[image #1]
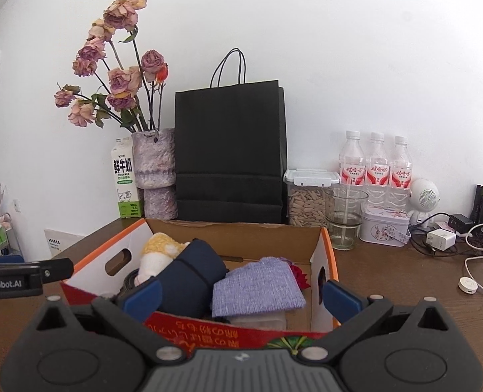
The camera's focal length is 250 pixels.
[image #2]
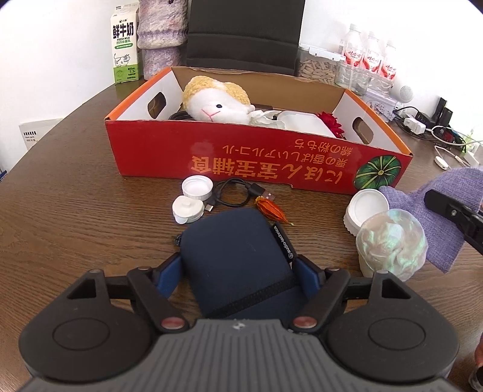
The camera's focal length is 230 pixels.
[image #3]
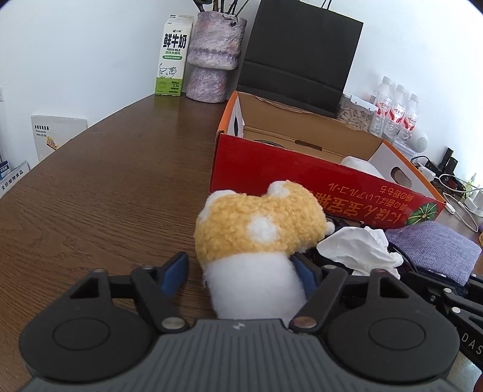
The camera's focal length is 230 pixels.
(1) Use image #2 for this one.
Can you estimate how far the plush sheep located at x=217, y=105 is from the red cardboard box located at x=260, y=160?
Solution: 8.4 cm.
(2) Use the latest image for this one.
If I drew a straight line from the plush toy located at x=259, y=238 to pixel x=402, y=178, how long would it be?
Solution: 35.3 cm.
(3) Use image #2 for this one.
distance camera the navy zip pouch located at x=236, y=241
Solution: 14.1 cm.
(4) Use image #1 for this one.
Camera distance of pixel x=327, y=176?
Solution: 50.6 cm.
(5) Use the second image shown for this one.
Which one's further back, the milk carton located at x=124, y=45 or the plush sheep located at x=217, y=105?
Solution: The milk carton.
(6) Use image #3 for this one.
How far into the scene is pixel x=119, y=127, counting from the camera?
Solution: 33.1 cm.
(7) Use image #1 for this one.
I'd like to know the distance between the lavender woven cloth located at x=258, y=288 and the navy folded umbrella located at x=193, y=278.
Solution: 7.7 cm.
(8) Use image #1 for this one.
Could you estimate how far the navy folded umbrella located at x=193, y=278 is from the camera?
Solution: 27.4 cm.
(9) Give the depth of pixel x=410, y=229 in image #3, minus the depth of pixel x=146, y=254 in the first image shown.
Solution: -11.1 cm.
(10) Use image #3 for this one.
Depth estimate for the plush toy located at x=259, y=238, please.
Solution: 12.7 cm.
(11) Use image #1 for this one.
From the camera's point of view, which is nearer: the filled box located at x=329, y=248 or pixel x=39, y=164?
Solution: The filled box located at x=329, y=248.
